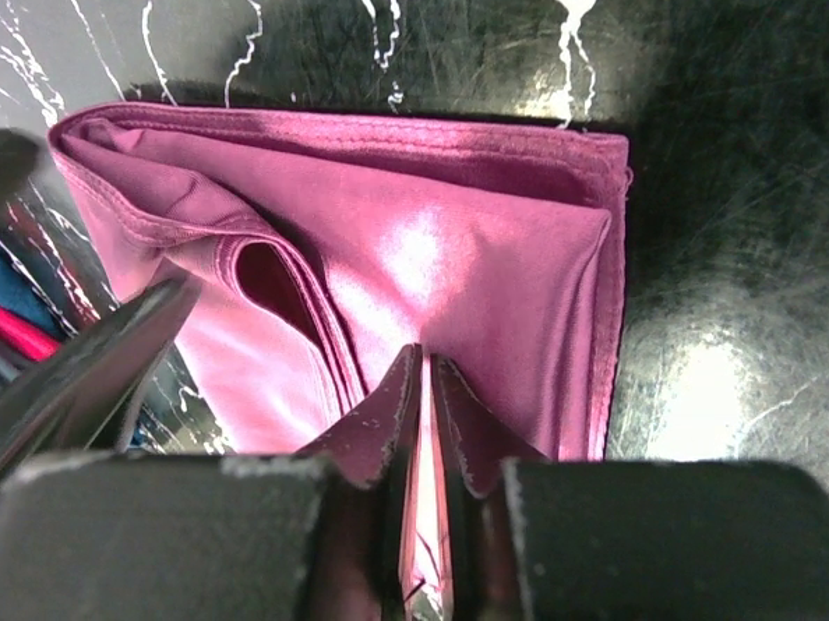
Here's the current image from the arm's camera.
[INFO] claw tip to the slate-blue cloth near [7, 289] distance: 12.7 inches
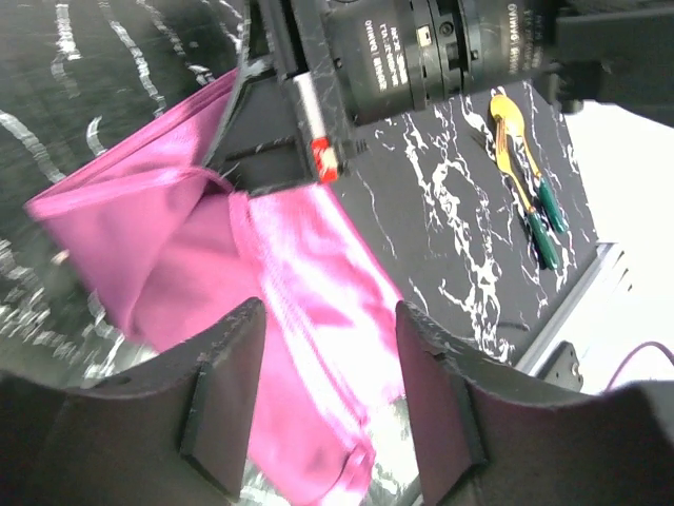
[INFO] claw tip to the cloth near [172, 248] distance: 4.9 inches
